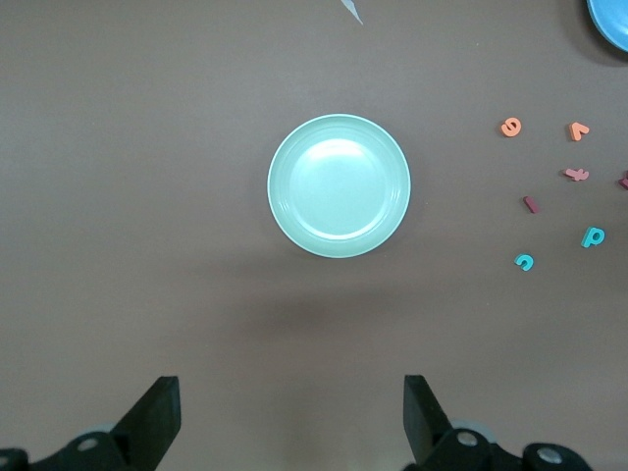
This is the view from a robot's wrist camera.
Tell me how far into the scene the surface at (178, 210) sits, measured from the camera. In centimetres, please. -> 55.1 centimeters
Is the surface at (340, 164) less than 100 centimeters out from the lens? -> yes
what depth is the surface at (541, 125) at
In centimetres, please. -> 53.7 centimeters
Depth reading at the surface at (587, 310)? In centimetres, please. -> 58.5 centimeters
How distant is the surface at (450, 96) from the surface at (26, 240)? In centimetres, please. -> 64.8 centimeters
